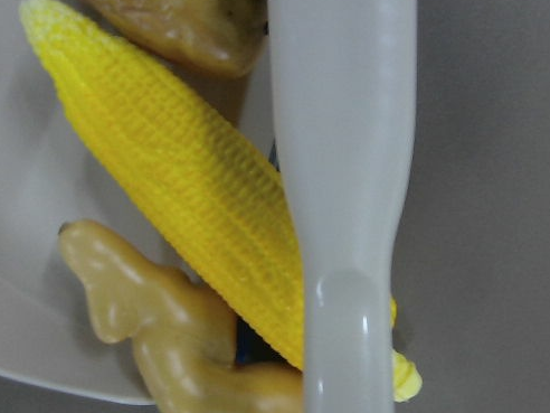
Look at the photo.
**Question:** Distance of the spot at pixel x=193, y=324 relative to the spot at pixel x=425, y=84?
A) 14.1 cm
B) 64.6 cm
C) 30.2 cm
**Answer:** A

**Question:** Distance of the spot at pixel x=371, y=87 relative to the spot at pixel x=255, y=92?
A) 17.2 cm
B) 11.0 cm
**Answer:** B

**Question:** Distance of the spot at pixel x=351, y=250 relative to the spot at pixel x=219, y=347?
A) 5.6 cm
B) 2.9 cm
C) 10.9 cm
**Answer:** C

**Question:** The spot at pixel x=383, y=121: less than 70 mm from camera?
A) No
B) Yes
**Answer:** A

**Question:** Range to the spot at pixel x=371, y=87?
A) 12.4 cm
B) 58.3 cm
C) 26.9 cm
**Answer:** A

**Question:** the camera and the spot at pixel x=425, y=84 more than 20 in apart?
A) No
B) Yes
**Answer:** A

